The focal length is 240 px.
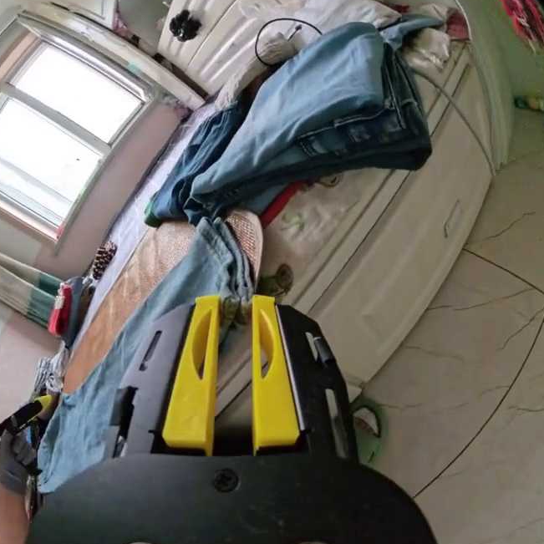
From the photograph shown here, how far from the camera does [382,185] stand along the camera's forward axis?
35.0 centimetres

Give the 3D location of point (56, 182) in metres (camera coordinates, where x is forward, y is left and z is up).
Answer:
(2.264, 2.848, 1.352)

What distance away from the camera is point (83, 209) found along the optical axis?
230.7 cm

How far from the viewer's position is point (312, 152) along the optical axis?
338 millimetres

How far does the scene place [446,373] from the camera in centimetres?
62.3

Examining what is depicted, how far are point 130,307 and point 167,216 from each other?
12.42 inches

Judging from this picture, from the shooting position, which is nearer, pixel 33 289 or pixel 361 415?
pixel 361 415

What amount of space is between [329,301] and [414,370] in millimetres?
560

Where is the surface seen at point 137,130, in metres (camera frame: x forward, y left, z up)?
(2.330, 1.556, 1.780)

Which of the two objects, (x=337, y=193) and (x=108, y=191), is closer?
(x=337, y=193)

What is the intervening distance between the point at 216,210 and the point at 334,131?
0.295m

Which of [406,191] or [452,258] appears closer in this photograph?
[406,191]

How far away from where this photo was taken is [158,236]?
0.801 metres

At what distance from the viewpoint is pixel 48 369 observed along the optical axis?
1019mm

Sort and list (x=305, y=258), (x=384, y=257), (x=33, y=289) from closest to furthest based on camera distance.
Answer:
1. (x=305, y=258)
2. (x=384, y=257)
3. (x=33, y=289)

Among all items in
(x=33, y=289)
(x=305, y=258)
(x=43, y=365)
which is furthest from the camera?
(x=33, y=289)

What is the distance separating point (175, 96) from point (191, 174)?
2.466 m

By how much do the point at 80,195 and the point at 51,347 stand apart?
195.5 centimetres

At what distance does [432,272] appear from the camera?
66.1cm

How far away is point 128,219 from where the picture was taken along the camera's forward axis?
1.847m

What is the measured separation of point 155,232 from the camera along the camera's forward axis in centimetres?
84.9

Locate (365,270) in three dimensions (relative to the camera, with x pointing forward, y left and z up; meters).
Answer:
(0.442, -0.181, 0.007)

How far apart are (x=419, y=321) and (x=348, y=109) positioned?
0.767m
